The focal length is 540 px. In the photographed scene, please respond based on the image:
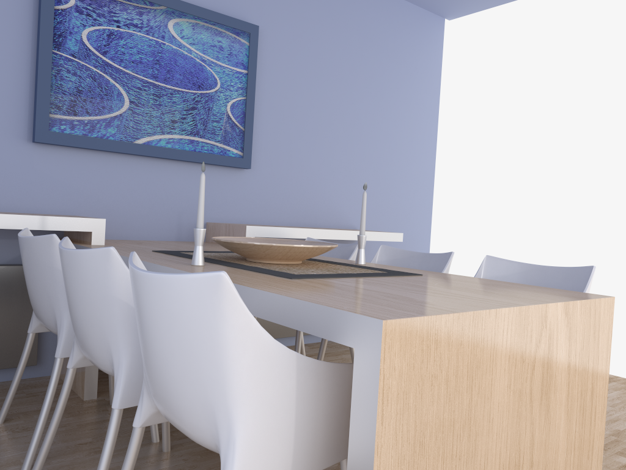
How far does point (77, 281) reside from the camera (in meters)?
1.49

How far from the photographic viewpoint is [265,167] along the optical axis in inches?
142

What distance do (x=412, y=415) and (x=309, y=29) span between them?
325cm

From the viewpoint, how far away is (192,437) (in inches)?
43.4

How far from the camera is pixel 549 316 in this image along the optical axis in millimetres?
1374

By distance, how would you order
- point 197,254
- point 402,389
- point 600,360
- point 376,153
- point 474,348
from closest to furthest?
point 402,389 < point 474,348 < point 600,360 < point 197,254 < point 376,153

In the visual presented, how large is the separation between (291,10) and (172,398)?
10.4 feet

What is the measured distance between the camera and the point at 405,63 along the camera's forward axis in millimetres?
4397

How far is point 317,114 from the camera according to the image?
3.86 meters

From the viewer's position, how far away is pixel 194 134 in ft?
10.5

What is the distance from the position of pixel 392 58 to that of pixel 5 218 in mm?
3103

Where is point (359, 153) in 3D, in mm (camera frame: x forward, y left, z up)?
(4134, -352, 618)

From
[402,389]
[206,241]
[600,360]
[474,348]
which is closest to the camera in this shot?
[402,389]

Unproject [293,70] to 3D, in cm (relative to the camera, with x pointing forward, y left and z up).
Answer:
(370, 13, 112)

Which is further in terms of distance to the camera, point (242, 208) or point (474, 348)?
point (242, 208)

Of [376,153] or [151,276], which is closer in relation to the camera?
[151,276]

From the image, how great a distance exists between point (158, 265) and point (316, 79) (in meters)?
2.46

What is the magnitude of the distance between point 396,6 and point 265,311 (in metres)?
3.70

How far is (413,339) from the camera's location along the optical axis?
104 centimetres

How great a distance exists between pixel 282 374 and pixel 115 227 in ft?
7.31

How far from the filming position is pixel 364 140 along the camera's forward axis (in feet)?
13.7

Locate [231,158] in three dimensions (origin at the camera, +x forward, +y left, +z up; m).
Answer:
(3.36, 0.50, 0.47)

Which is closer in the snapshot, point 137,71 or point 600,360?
point 600,360
